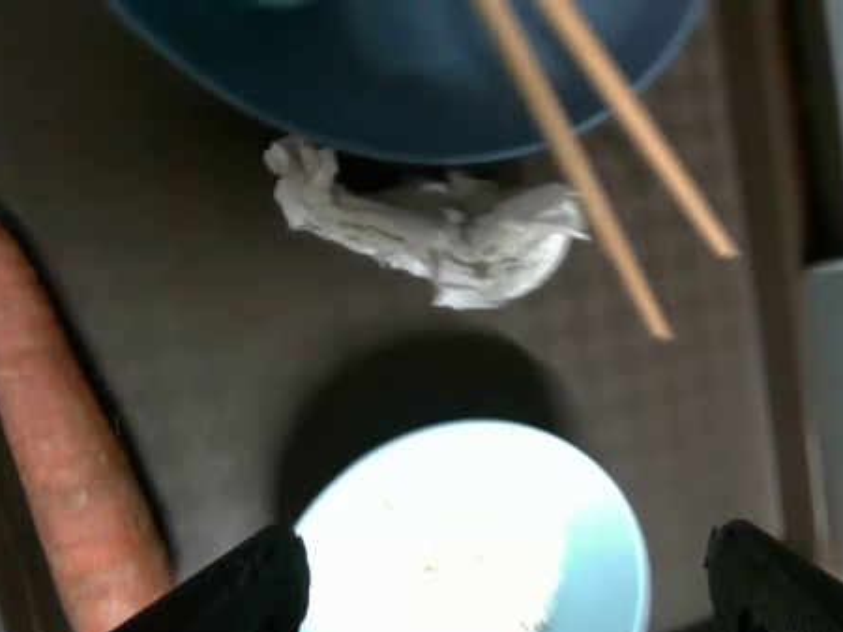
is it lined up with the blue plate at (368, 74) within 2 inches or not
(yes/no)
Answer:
No.
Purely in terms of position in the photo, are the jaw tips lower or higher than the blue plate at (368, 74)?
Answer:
Lower.
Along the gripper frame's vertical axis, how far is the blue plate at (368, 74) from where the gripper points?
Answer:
2.5 inches up.
